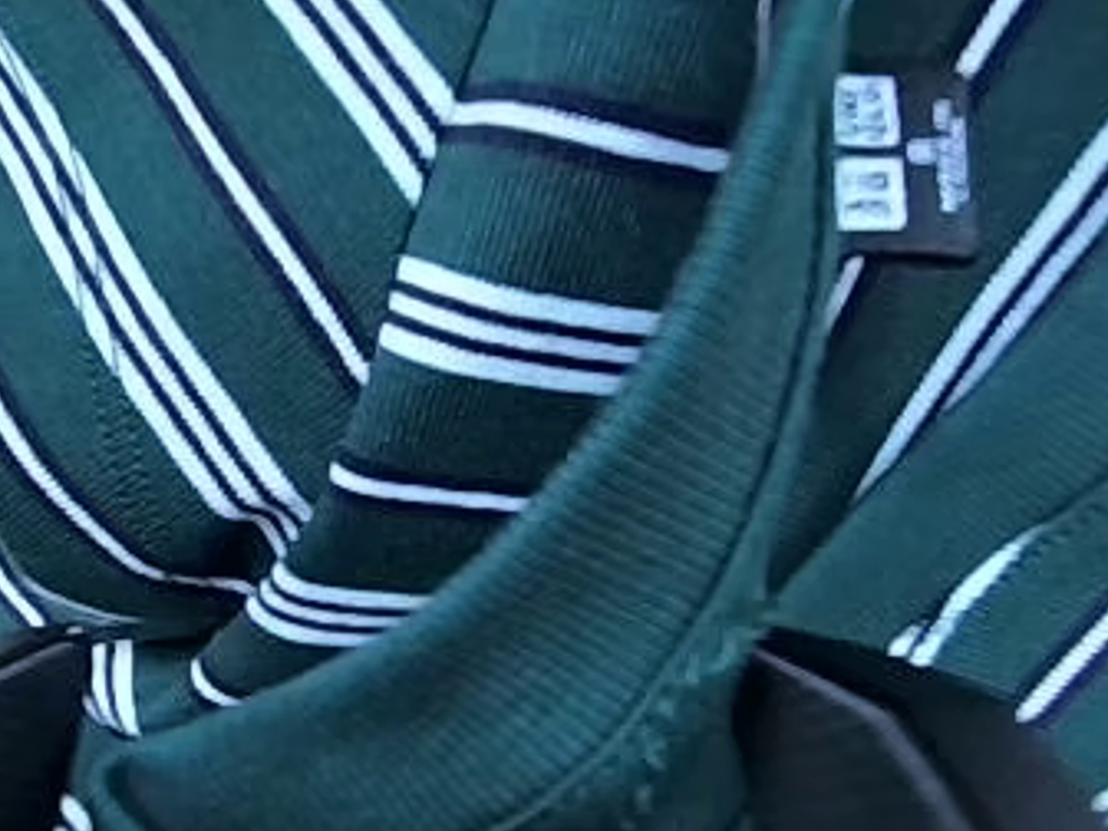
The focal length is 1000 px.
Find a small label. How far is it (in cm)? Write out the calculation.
Pixel: (905, 133)
Edge pixels: (906, 70), (906, 255)
Apparent size = 255 - 70 = 185 px
Actual size ≈ 1.7 cm
Distance = focal length × actual size / apparent size = 1000 × 1.7 / 185 = 9.2 cm
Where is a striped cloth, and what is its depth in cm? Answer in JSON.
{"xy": [367, 57], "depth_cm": 10.6}
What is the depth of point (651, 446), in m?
0.080
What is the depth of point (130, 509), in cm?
12.5
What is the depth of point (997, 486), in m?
0.108
